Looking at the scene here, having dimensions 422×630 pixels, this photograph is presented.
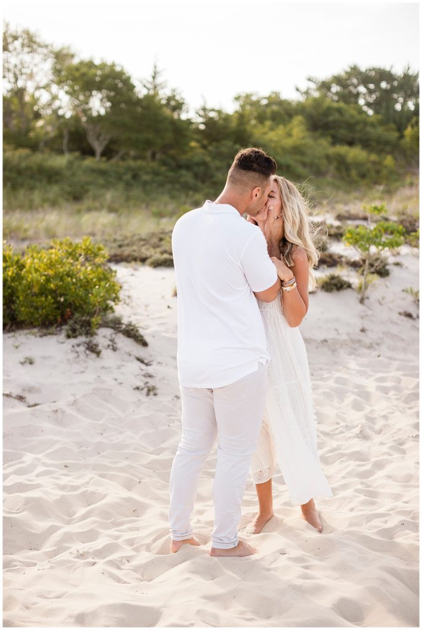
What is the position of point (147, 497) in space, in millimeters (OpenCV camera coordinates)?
(-499, 1444, 4453)

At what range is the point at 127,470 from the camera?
190 inches

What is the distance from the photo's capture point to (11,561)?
11.3 ft

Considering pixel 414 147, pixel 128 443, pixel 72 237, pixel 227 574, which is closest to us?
pixel 227 574

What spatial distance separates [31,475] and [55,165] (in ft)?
63.1

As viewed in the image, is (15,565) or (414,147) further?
(414,147)

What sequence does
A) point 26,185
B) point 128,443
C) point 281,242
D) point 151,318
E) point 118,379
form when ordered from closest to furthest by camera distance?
point 281,242 < point 128,443 < point 118,379 < point 151,318 < point 26,185

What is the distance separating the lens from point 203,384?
3123mm

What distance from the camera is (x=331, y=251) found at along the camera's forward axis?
36.6 feet

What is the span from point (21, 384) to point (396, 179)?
26.6m

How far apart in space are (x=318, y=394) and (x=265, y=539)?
10.2 ft

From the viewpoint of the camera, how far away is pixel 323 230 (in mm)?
11438

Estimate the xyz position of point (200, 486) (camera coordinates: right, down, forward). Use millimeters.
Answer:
(-84, 1429, 4676)

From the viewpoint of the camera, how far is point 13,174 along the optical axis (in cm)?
2073

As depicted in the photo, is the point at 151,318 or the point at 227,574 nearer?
the point at 227,574

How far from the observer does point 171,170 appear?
25.5 m

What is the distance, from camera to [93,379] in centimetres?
633

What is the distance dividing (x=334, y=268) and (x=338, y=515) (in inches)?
281

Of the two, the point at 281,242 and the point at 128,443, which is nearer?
the point at 281,242

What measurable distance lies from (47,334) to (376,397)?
3983 millimetres

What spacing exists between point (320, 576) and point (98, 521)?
1654mm

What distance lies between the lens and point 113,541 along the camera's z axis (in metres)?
3.74

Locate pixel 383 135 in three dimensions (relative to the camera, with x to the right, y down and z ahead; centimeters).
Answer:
(1026, -1066, 3344)
